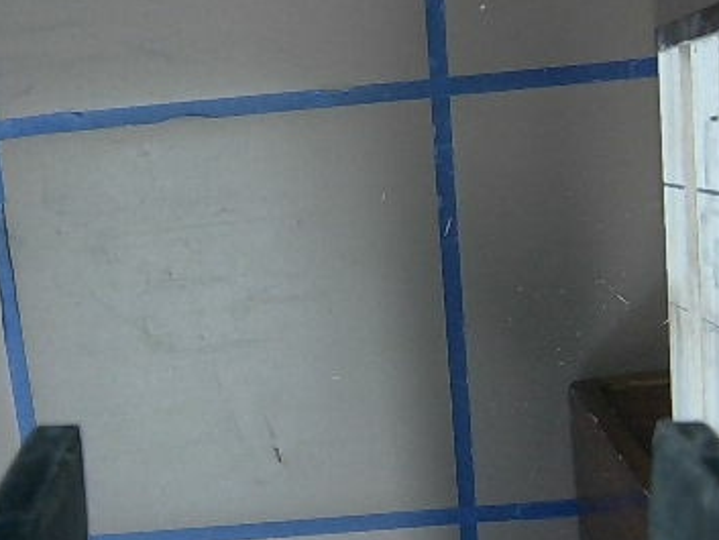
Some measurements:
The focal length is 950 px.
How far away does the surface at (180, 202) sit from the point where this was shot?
About 0.496 meters.
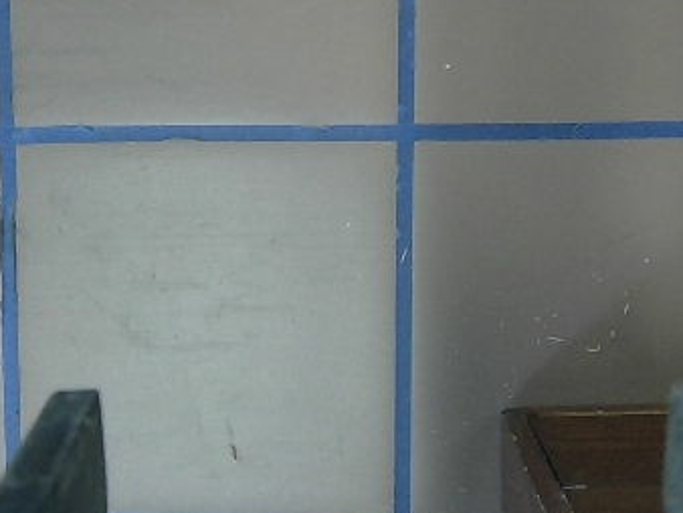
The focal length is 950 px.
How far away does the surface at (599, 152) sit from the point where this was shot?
About 0.548 meters.
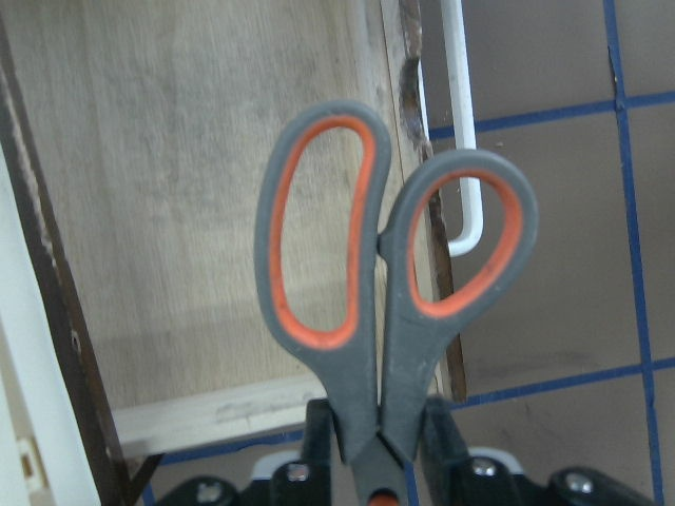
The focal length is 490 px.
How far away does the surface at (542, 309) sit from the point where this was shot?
About 0.445 meters.
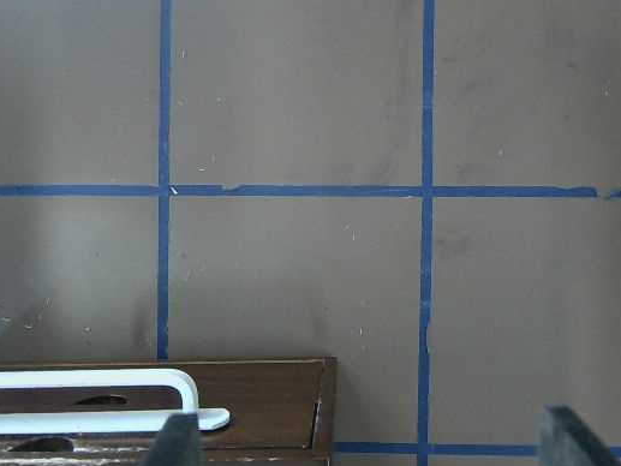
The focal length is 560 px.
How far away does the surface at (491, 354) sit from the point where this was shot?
About 0.512 meters.
